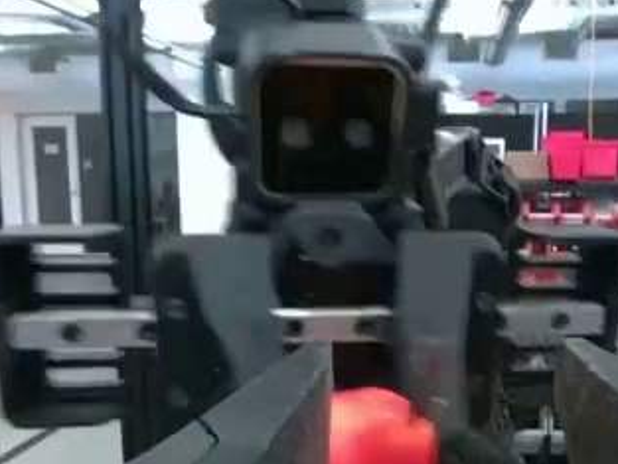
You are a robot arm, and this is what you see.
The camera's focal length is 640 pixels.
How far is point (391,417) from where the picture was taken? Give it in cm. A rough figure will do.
12 centimeters
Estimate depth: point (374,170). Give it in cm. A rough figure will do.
20 centimeters
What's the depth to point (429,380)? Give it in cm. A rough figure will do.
14 centimeters
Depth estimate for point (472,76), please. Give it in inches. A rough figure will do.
191 inches
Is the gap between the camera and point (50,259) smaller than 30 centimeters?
Yep
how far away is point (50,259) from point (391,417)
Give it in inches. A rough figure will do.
4 inches
